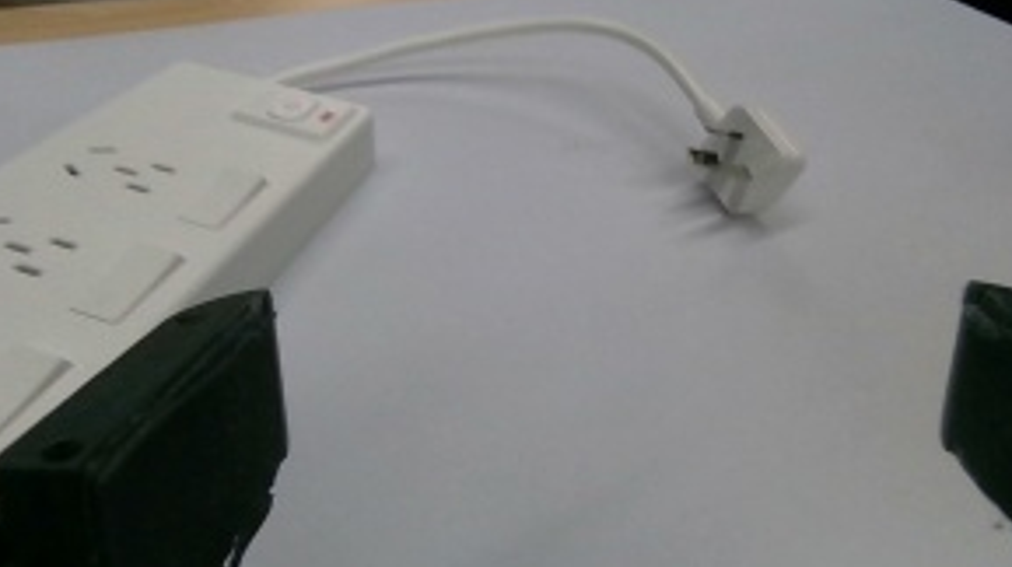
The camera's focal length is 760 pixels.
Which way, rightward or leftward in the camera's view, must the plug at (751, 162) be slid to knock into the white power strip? leftward
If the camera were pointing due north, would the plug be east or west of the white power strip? east
